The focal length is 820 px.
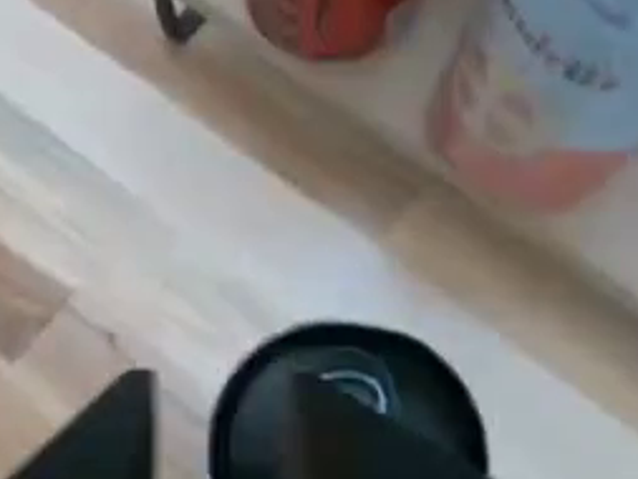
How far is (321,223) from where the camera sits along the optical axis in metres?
0.342

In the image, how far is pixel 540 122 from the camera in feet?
0.782

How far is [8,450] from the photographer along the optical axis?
30.5 centimetres

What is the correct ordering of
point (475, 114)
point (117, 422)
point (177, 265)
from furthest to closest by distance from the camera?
point (177, 265) > point (475, 114) > point (117, 422)

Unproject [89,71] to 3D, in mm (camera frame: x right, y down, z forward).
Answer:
(-103, -75, 358)

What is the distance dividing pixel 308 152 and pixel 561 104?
0.461 ft

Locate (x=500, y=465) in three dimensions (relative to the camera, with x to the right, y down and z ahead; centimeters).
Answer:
(6.4, 8.3, 31.8)

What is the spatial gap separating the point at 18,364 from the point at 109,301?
45 millimetres

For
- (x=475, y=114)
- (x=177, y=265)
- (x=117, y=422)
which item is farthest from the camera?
(x=177, y=265)

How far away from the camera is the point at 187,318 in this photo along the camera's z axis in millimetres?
326

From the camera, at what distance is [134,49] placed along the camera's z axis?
362 millimetres

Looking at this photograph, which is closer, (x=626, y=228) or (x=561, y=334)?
(x=626, y=228)

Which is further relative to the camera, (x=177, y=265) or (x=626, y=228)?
(x=177, y=265)

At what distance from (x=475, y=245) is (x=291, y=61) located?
0.103 meters

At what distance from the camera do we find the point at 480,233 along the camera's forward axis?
0.344 m

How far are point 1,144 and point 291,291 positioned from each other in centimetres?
14.3

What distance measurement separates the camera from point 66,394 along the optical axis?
12.35 inches

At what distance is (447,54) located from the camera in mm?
314

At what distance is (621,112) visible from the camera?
22.3 cm

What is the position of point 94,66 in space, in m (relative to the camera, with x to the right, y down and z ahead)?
(-0.101, -0.078, 0.359)

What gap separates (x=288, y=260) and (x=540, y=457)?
0.118m

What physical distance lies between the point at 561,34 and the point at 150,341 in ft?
0.625

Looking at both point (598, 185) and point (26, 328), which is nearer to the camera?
point (598, 185)
